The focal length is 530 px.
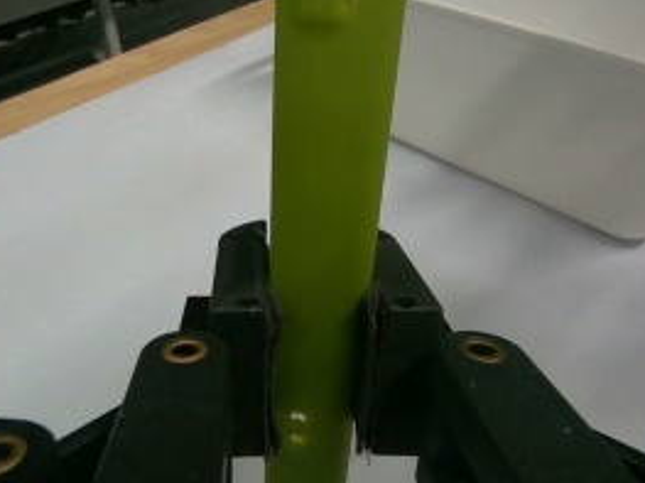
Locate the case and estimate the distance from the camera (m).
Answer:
[334,202], 0.079 m

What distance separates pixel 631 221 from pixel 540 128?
65 mm

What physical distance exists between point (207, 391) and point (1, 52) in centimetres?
224.8

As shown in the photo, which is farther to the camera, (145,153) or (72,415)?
(145,153)

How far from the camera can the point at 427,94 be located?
32.6 cm

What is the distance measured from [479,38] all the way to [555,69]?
0.134 feet

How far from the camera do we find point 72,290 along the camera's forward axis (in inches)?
10.25

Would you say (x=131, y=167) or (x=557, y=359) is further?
(x=131, y=167)

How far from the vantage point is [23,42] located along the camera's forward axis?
6.227 ft

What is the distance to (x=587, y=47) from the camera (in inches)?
10.06

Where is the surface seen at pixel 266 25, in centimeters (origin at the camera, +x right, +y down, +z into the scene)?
(-5.8, -21.7, 53.6)

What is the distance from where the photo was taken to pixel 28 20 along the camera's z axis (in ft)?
6.094

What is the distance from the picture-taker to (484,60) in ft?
0.952

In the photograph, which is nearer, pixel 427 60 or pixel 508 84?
pixel 508 84

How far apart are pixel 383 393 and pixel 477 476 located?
0.075 feet

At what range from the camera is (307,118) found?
2.94 inches

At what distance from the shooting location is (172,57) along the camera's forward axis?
49.1 centimetres

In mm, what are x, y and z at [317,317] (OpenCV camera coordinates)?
(-1, 12, 86)
